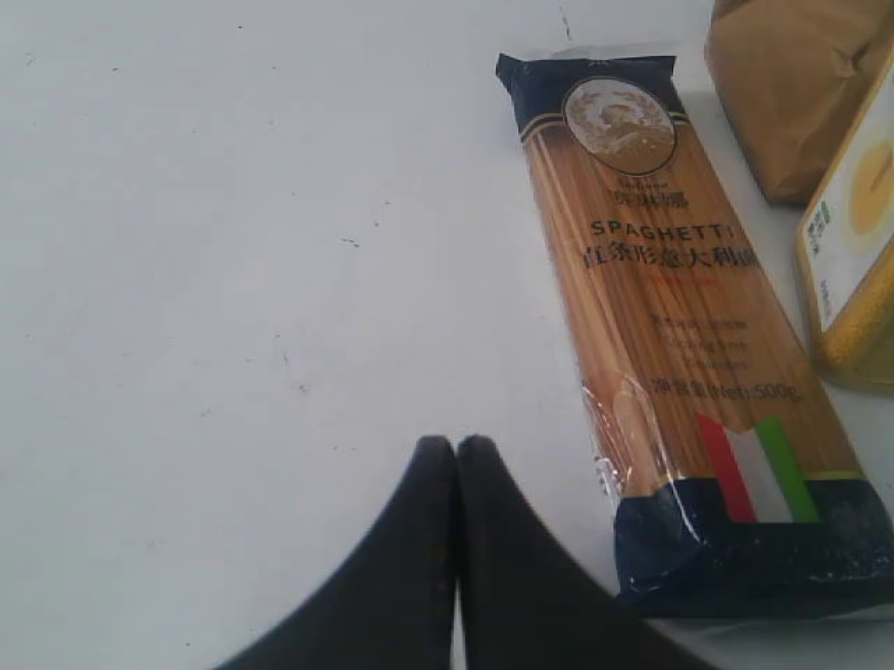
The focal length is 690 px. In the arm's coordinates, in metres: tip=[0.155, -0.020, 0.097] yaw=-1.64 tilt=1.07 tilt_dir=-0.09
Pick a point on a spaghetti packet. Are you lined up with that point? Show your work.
Spaghetti packet: pixel (749, 515)
Going straight down, the gripper lands at: (435, 660)
Error right in the picture ~ 0.070 m
Error up in the picture ~ 0.014 m
Picture right, in the arm's axes = (cos(yaw), sin(yaw)) = (cos(-1.64), sin(-1.64)) = (-0.069, -0.998)
Picture up, in the arm's axes = (-sin(yaw), cos(yaw)) = (0.998, -0.069)
Move = error right * picture right + error up * picture up = 0.070 * (-0.069, -0.998) + 0.014 * (0.998, -0.069) = (0.009, -0.071) m
Target = tip + move = (0.155, -0.020) + (0.009, -0.071) = (0.164, -0.091) m
Distance to move = sqrt(0.009**2 + (-0.071)**2) = 0.072 m
Lined up (within 0.02 m)? 0.072 >= 0.02, so no
